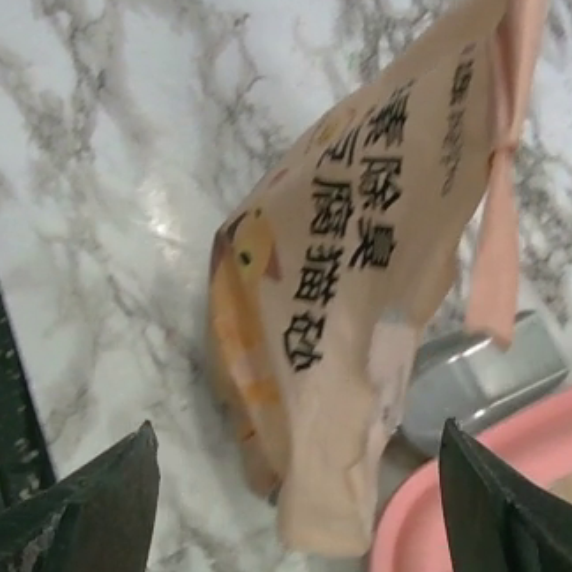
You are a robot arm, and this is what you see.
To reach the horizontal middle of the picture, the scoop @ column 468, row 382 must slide left.
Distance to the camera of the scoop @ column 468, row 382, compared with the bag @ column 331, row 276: farther.
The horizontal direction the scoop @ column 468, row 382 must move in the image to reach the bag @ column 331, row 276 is left.
